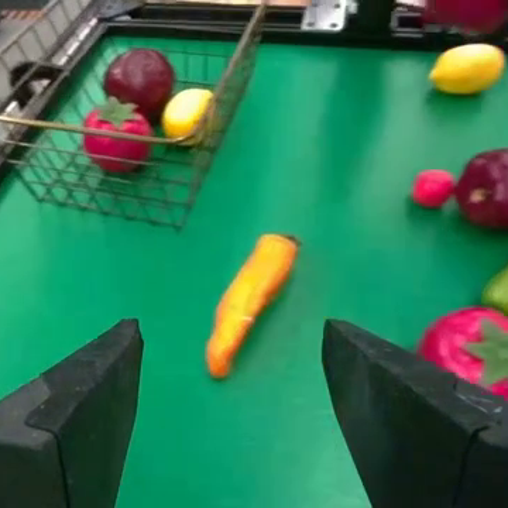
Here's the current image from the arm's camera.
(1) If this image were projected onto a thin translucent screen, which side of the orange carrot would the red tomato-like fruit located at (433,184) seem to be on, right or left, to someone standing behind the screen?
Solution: left
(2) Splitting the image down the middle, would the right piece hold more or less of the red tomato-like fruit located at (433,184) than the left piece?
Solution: more
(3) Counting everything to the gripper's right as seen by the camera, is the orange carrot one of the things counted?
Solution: yes
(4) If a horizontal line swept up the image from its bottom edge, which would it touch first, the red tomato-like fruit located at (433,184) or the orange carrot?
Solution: the orange carrot
